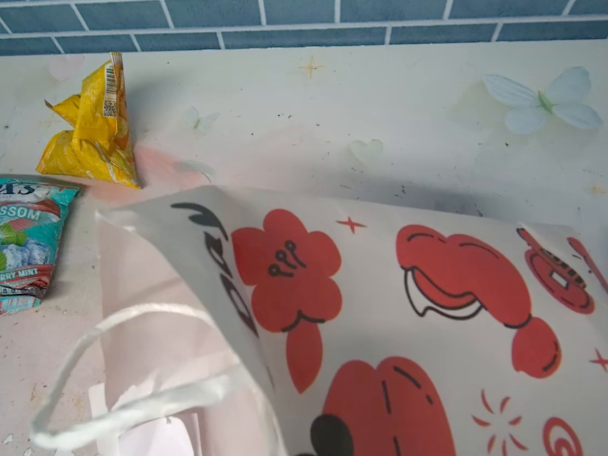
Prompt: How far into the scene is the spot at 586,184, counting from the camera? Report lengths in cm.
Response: About 36.7cm

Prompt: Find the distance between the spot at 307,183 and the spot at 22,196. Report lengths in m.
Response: About 0.281m

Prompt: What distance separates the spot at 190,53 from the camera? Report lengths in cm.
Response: About 49.3cm

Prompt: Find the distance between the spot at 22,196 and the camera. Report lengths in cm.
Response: About 34.7cm

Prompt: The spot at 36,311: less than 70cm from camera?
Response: Yes

